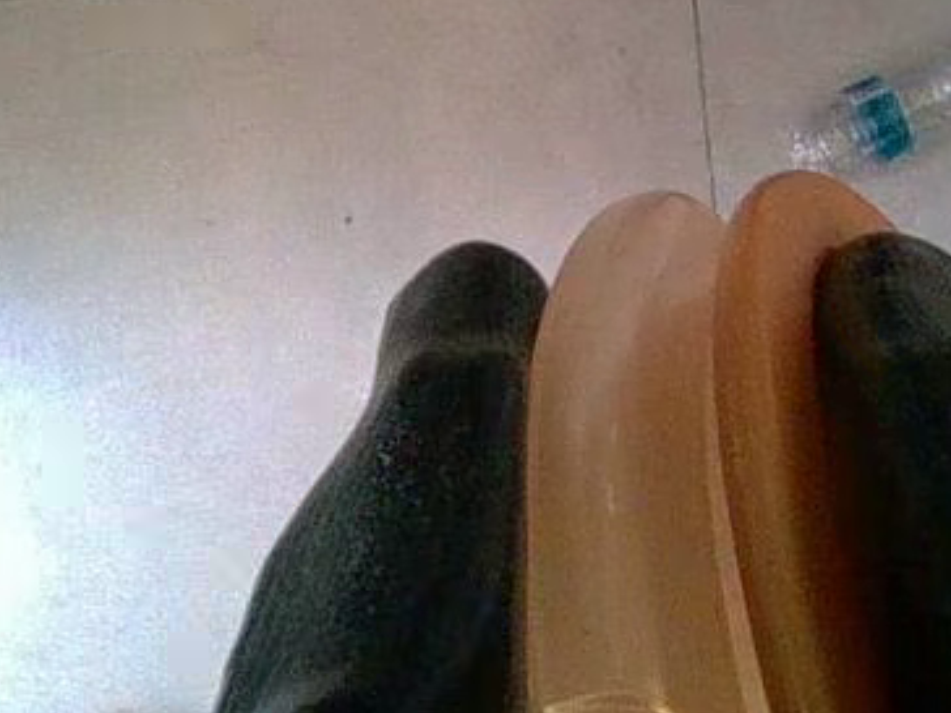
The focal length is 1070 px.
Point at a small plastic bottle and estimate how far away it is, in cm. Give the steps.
Pixel: (879, 118)
Edges: (894, 80), (915, 147)
Size in the image = √((915 − 894)² + (147 − 80)²) = 70 px
Real size ≈ 4.1 cm
Depth = focal length × real size ÷ size in the image = 1070 × 4.1 ÷ 70 = 62.7 cm
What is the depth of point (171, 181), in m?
0.672
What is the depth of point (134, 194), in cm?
67.5
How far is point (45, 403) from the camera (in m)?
0.692
